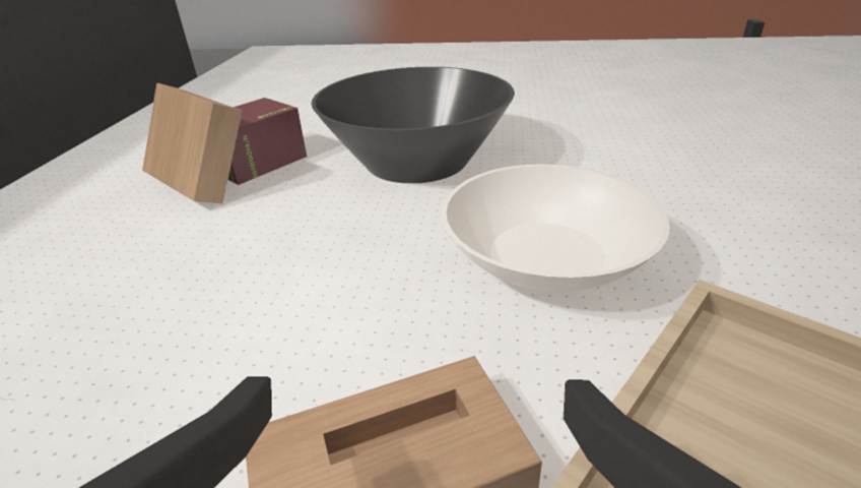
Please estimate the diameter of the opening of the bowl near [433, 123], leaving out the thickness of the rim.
Approximately 15.9 cm
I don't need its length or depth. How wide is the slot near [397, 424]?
Approximately 1.5 cm
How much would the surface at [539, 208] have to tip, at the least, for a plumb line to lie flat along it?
Approximately 51 degrees
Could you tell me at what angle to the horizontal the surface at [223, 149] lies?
Approximately 90 degrees
